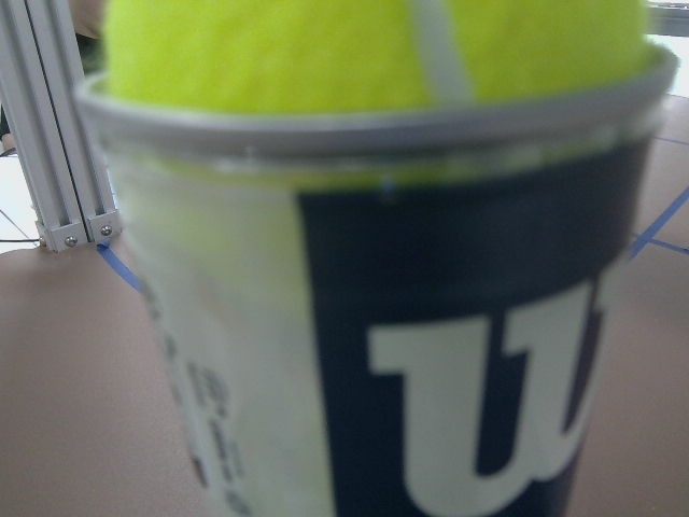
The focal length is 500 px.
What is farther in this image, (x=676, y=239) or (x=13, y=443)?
(x=676, y=239)

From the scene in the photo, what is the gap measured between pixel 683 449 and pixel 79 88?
1.634 ft

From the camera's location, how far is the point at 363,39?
0.138 meters

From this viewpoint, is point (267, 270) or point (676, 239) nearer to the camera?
point (267, 270)

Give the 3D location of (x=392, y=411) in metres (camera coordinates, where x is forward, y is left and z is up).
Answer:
(0.119, -0.011, -0.036)

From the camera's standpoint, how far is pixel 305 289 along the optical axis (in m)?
0.114

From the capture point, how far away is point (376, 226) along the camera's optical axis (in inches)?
4.49

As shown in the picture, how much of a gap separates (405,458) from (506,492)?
48 mm

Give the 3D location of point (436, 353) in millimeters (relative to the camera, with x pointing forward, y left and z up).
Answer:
(121, -22, -23)

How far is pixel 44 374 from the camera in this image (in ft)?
1.080

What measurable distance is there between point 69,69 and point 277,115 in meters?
0.364

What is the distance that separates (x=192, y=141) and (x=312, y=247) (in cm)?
5.4

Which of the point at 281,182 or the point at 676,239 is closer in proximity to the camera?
the point at 281,182

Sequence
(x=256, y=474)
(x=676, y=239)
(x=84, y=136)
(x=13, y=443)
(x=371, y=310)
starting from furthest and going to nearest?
1. (x=676, y=239)
2. (x=84, y=136)
3. (x=13, y=443)
4. (x=256, y=474)
5. (x=371, y=310)

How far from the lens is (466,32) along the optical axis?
16.2cm

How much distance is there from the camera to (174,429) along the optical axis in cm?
29.2

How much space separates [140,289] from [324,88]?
0.329 meters

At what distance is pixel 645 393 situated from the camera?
32.0 cm

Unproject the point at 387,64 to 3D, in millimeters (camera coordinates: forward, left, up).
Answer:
(141, -12, 55)

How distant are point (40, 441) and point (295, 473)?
0.228 meters

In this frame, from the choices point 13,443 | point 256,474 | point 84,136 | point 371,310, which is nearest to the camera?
point 371,310

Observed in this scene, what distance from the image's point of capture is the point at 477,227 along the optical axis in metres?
0.130

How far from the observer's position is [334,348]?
0.115 m
